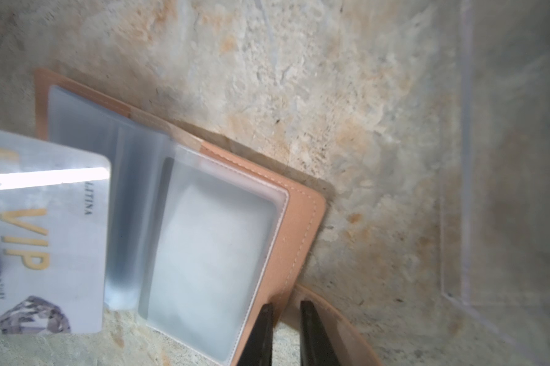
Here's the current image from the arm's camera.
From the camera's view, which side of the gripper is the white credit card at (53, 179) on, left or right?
Left
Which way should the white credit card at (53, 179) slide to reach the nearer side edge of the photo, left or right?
Left
